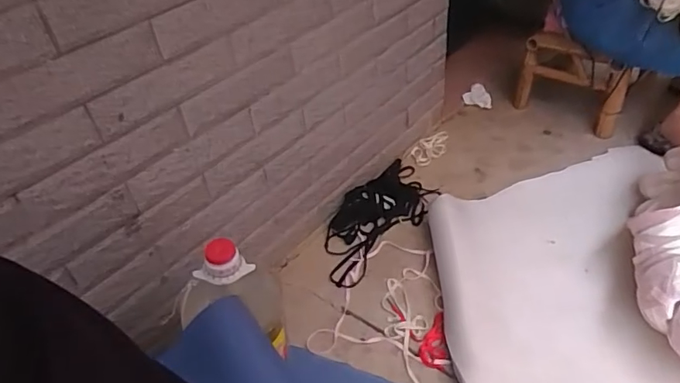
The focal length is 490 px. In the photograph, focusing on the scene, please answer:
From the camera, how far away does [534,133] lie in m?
1.412

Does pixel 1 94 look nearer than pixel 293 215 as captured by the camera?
Yes

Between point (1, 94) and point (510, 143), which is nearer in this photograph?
point (1, 94)

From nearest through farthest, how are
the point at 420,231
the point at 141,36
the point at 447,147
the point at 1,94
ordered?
the point at 1,94
the point at 141,36
the point at 420,231
the point at 447,147

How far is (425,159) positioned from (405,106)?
17.0 centimetres

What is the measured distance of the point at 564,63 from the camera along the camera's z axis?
1474mm

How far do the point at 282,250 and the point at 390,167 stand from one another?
15.61 inches

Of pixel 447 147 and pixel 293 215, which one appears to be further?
pixel 447 147

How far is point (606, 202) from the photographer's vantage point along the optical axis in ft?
3.830

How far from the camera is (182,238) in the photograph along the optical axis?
0.823 meters

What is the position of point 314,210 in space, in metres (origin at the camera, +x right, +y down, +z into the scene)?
(-0.059, 0.043, 1.104)

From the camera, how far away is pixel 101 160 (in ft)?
2.159

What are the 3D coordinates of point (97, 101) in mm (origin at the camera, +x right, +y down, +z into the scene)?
(-311, -114, 622)

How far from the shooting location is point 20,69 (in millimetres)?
542

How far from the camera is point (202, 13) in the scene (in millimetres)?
694

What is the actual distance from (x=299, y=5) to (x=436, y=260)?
1.967 ft

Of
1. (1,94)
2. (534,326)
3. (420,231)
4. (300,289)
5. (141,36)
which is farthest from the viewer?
(420,231)

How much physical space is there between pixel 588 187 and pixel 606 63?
1.103 ft

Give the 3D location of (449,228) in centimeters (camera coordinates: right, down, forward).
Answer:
(24.9, 8.4, 110.7)

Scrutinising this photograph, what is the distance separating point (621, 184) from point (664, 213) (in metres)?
0.317

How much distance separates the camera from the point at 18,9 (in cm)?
51.8

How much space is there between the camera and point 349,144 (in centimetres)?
112.8

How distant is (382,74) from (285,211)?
39.7 cm
